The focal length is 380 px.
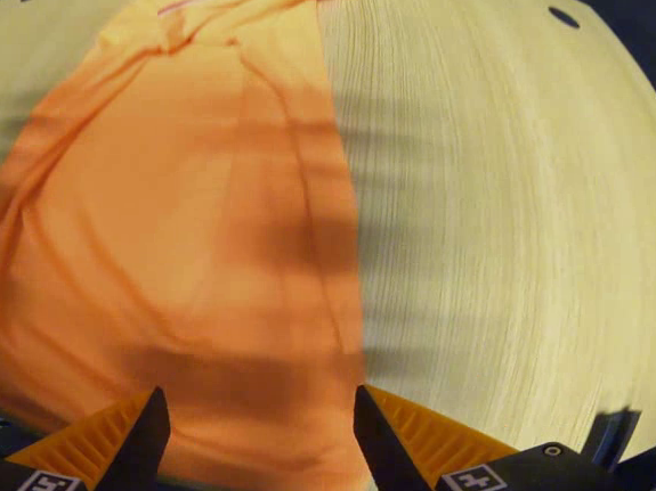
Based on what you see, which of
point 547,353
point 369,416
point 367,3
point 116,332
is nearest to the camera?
point 369,416

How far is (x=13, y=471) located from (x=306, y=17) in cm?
38.3

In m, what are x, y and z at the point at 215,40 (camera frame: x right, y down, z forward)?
(-0.081, -0.189, 0.242)

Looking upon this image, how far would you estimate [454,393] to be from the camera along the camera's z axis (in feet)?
0.617

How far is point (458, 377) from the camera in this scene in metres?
0.191

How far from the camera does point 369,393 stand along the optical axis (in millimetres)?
139

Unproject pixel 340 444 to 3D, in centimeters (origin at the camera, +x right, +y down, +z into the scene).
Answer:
(1.3, 12.2, 17.2)

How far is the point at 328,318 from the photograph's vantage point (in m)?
0.192

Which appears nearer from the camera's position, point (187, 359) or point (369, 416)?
point (369, 416)

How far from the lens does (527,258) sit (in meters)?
0.218

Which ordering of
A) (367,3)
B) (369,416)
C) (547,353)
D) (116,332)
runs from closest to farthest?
(369,416)
(116,332)
(547,353)
(367,3)

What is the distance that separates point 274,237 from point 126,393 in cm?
13.0

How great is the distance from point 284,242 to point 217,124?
0.329ft

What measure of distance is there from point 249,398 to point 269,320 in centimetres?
4.8

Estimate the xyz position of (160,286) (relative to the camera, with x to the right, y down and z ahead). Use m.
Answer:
(-0.090, 0.026, 0.182)

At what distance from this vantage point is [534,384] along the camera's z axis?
194mm

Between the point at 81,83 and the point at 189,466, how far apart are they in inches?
12.23

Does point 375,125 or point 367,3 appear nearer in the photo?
point 375,125

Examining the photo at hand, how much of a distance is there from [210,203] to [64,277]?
0.102m

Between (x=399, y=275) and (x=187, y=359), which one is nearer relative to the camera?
(x=187, y=359)

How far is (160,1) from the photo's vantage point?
27.1 centimetres

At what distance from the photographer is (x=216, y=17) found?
9.81 inches

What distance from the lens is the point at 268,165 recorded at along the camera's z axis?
21.4 centimetres
